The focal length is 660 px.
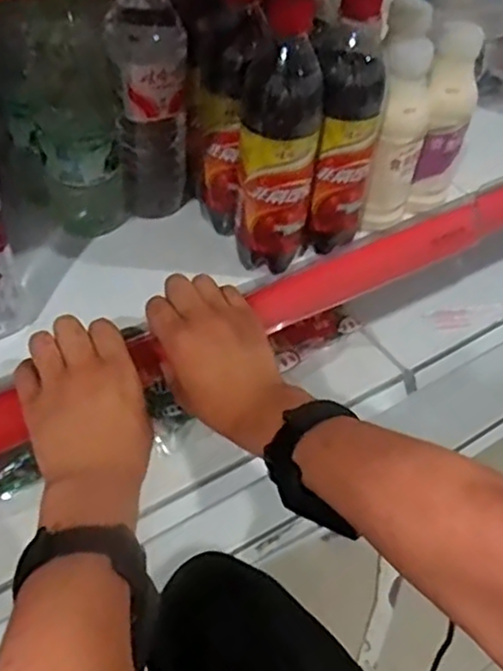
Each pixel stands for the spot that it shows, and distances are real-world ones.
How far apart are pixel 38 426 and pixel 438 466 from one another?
0.262 m

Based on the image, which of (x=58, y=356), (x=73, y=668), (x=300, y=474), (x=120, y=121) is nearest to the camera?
(x=73, y=668)

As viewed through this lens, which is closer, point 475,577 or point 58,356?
point 475,577

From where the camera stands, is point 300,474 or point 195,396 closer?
point 300,474

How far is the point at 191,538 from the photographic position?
101.8cm

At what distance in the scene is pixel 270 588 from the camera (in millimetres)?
566

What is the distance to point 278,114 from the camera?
1.622 feet

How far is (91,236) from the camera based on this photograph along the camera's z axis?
63.0 cm

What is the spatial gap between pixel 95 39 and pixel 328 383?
516 mm

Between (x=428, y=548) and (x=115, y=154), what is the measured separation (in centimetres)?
42.3

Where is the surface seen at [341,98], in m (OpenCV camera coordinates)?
(0.070, -0.185, 0.519)

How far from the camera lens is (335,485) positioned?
385 millimetres

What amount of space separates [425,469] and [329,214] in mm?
313

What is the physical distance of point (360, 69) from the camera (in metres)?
0.510

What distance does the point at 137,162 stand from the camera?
23.45 inches

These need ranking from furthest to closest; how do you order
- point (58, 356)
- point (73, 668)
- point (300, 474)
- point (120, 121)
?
point (120, 121), point (58, 356), point (300, 474), point (73, 668)

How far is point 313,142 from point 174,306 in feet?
0.546

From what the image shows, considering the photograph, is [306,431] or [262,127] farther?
[262,127]

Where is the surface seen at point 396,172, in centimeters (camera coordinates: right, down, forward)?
(13.3, -14.8, 60.3)

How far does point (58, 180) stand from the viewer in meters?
0.577

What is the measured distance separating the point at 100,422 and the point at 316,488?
147 millimetres

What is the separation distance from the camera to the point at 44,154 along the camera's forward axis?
56.6 cm

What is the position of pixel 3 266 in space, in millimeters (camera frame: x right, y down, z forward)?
(-181, -50, 491)
